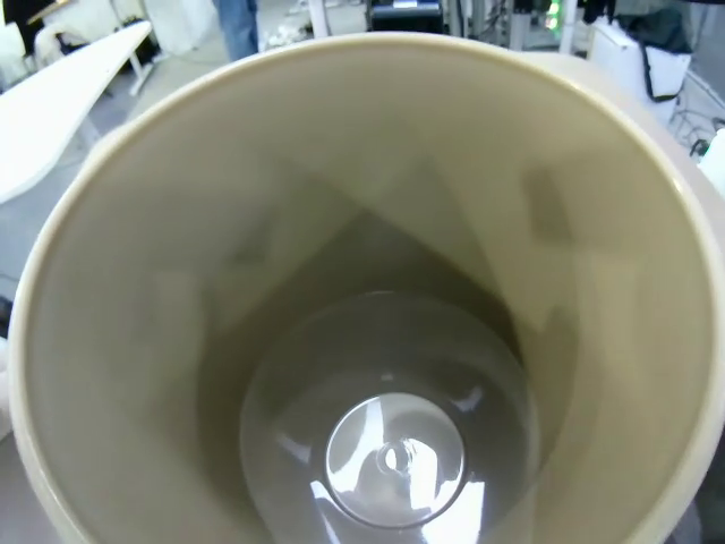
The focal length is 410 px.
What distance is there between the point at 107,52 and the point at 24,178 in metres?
0.440

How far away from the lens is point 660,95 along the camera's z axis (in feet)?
5.057

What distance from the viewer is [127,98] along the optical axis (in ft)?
8.382

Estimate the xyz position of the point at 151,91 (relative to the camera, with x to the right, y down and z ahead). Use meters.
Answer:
(-1.601, -1.424, 2.614)

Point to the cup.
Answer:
(374,341)

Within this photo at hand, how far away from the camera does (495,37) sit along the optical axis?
1.789 metres

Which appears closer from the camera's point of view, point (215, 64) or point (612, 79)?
point (612, 79)

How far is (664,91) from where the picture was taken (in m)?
1.480

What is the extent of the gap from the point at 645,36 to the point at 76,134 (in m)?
2.059

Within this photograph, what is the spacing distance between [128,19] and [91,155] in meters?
3.315

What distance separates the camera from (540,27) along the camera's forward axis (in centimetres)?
228.0

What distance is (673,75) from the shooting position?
1.352m

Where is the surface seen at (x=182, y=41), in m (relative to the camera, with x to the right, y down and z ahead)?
(-1.555, -2.061, 2.919)

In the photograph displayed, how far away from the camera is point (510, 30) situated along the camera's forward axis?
5.051ft

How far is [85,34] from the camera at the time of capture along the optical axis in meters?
2.449

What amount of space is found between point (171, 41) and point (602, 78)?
3679 mm
